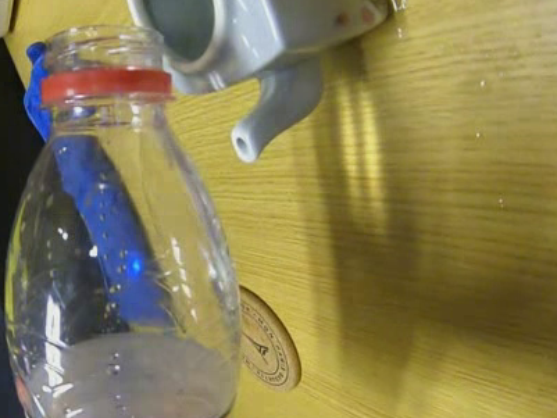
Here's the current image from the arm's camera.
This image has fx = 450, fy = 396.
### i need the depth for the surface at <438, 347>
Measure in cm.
19.5

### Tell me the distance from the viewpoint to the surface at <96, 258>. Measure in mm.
77

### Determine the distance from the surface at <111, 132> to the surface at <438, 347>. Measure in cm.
18.3

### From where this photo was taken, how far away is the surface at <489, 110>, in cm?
13.7

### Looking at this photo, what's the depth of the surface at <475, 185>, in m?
0.155

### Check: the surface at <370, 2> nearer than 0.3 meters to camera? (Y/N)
Y

